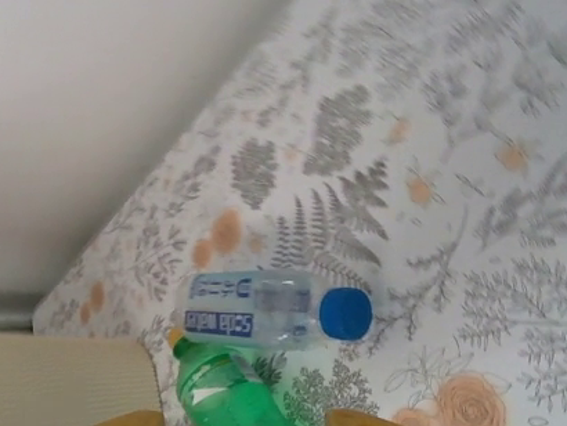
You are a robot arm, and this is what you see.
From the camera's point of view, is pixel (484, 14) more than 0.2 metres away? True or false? true
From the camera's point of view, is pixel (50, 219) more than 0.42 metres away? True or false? true
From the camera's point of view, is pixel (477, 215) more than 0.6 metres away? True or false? false
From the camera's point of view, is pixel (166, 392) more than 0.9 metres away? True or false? false
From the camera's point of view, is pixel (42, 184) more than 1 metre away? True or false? false
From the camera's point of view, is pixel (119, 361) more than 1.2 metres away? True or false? false
